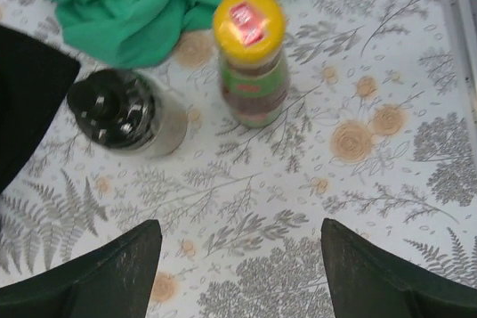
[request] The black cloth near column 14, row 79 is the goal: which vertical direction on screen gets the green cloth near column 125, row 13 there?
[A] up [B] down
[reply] B
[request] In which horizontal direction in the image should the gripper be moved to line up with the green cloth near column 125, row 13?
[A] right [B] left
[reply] B
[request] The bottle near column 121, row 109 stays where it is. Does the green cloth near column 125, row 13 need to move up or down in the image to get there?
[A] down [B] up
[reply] A
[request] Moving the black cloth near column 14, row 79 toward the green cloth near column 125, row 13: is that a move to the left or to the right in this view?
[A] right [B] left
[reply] A
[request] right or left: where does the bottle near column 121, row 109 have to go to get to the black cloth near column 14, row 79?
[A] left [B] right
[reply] A
